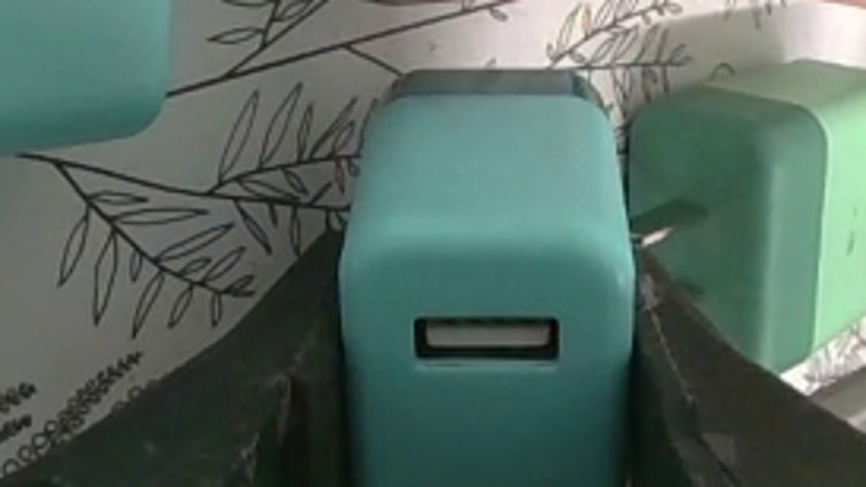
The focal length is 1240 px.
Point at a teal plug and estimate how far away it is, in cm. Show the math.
Position in the image: (485, 295)
Edges: (342, 333), (630, 333)
Span in pixels = 630 − 342 = 288 px
True span ≈ 2.5 cm
Distance from the camera = focal length × true span / span in pixels = 1240 × 2.5 / 288 = 10.8 cm
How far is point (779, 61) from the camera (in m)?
0.217
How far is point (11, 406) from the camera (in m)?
0.126
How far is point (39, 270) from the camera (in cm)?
12.6
